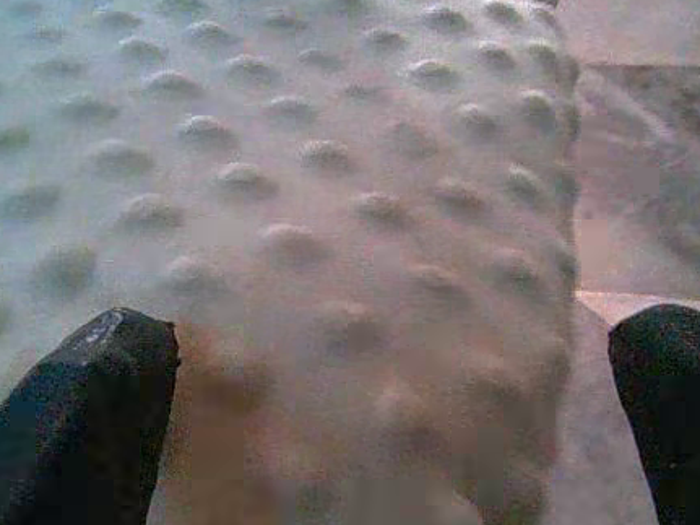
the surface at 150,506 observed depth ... 9.5 cm
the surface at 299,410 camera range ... 10.4 cm
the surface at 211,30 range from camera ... 17.5 cm
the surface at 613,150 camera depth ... 68.4 cm
